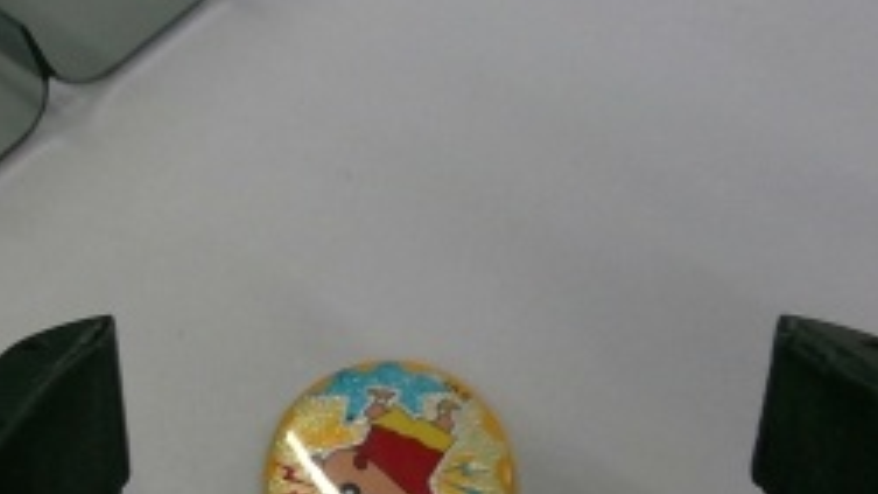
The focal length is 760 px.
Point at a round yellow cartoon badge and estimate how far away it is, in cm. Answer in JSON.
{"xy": [393, 460], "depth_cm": 13.3}
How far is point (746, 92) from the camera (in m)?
0.178
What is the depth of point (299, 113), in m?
0.183
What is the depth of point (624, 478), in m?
0.135
